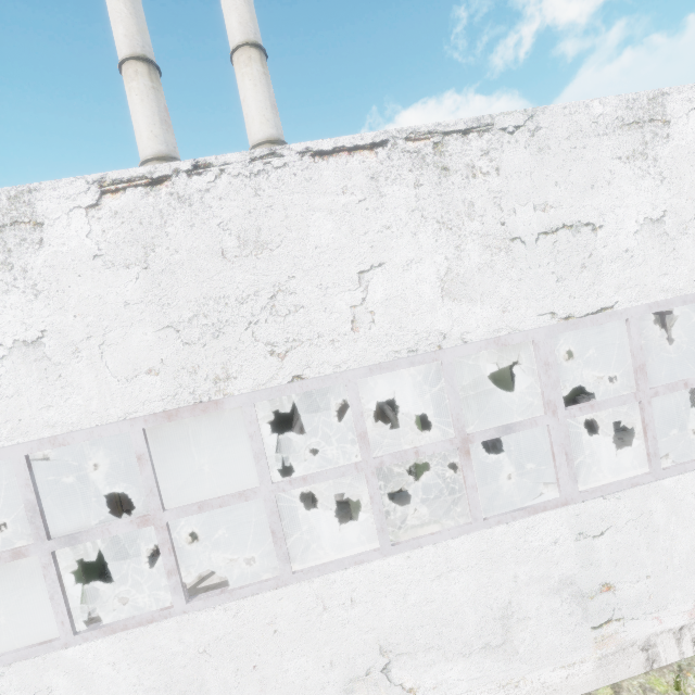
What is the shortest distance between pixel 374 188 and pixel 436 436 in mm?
13291

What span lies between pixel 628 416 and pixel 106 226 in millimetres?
17061

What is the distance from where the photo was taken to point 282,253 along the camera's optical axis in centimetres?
420

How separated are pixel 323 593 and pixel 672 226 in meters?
6.78

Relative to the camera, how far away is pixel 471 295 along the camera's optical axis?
177 inches

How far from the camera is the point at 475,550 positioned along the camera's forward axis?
463 centimetres

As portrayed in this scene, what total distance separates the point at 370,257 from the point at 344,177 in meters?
1.02

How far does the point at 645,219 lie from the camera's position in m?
4.73

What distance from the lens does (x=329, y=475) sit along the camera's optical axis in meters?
4.40

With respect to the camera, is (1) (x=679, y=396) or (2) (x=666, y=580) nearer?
(2) (x=666, y=580)

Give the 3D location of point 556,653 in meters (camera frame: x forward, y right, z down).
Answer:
(4.82, 2.90, 4.24)

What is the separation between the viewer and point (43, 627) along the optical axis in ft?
27.7

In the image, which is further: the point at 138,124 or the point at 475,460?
the point at 138,124

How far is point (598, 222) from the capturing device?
4.65 meters

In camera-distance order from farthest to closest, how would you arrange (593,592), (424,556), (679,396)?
1. (679,396)
2. (593,592)
3. (424,556)

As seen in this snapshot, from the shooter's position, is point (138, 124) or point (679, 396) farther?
point (138, 124)

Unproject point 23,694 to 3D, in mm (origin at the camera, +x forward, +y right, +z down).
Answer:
(4051, -3779, 4044)

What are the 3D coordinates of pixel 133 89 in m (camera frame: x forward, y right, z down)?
(21.48, -13.26, -15.95)

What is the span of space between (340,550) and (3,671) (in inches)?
254

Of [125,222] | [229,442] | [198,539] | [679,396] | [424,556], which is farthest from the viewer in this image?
[229,442]

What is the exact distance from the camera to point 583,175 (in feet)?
15.1

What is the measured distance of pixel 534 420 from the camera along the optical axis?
185 inches

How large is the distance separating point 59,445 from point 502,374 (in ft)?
42.7
